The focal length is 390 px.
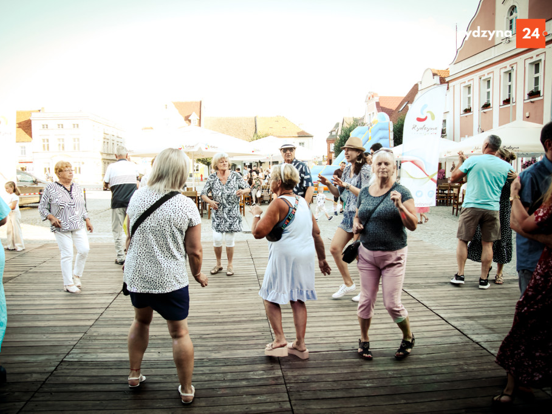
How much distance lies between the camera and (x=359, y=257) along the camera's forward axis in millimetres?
3393

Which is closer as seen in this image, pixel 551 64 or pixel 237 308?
pixel 237 308

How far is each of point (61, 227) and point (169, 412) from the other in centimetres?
331

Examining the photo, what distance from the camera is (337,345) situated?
351cm

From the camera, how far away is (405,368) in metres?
3.09

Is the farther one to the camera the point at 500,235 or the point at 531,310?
the point at 500,235

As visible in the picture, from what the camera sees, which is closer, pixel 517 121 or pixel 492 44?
pixel 517 121

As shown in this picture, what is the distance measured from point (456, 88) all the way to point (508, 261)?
20714mm

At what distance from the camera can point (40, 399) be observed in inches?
103

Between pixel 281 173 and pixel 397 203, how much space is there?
940 mm

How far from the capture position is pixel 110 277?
5823 millimetres

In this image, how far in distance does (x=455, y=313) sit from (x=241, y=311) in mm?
2332

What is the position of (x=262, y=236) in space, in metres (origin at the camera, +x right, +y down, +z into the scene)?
(-0.11, 0.22, 2.94)

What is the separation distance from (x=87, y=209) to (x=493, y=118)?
19.7 metres

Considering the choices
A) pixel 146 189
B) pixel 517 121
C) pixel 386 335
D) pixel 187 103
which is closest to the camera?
pixel 146 189

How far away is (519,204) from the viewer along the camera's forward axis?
2.53 metres

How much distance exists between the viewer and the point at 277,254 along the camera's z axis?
3.13 m

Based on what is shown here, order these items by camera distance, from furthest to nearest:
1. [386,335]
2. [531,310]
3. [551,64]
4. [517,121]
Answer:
[551,64] → [517,121] → [386,335] → [531,310]

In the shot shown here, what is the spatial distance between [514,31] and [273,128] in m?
48.9

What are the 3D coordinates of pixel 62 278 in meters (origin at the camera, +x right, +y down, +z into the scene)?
(-3.09, 1.03, 5.57)

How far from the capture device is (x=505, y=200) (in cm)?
551

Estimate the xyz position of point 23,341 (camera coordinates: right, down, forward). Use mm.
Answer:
(-2334, 1245, 3556)

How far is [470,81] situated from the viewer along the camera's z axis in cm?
2167
